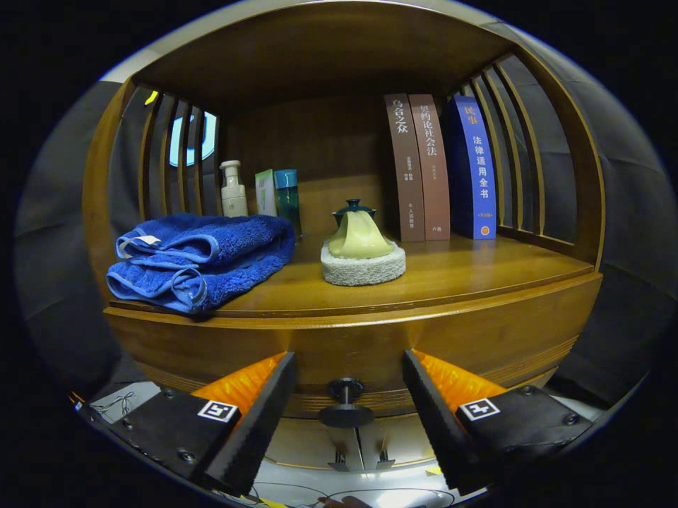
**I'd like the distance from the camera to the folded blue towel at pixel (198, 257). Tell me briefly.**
It's about 157mm away.

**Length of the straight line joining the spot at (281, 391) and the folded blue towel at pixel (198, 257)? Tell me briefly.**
roughly 127mm

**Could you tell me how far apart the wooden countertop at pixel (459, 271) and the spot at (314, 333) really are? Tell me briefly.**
It's about 131mm.

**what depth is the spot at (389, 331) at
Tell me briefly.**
Looks like 124mm.

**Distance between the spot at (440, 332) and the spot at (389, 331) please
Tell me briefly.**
Around 33mm.

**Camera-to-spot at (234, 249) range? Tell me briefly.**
It's about 171mm away.

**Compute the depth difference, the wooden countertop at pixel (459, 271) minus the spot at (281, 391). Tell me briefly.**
That's about 78mm.

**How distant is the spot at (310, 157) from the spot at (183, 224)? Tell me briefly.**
I get 305mm.

